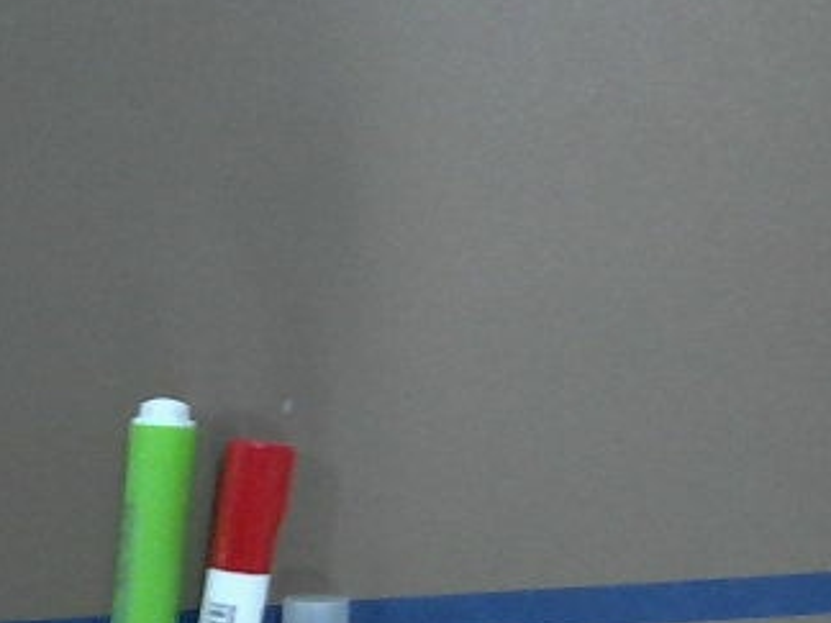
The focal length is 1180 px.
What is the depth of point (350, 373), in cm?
29.4
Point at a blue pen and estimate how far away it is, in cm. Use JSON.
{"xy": [314, 619], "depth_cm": 28.0}
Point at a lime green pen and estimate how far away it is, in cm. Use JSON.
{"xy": [160, 431], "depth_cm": 28.2}
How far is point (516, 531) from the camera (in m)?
0.289
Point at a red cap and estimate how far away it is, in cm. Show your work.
Position in the image: (257, 470)
Edges: (239, 569), (261, 443)
Apparent size = √((261 − 239)² + (569 − 443)²) = 128 px
Real size ≈ 3.0 cm
Depth = focal length × real size ÷ apparent size = 1180 × 3.0 ÷ 128 = 27.7 cm
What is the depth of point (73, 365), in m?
0.297
